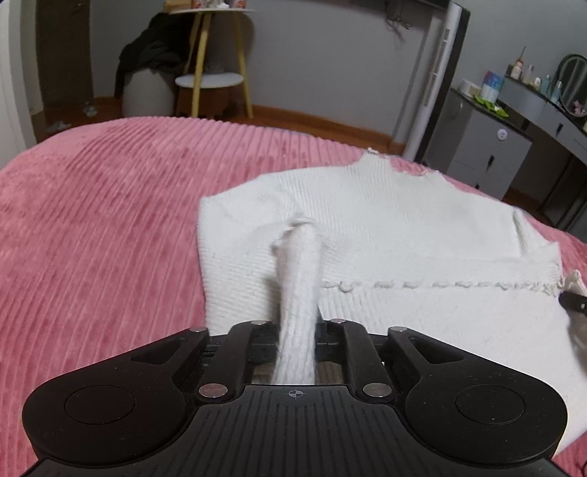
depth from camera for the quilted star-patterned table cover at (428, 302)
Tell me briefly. I can't find the quilted star-patterned table cover in this picture.
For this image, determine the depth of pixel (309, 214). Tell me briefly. About 0.256 m from the camera.
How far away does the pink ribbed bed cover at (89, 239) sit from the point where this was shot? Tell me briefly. 0.208 m, roughly.
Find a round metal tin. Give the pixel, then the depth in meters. There isn't a round metal tin in this view.
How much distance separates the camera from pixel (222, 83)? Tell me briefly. That's 1.312 m.
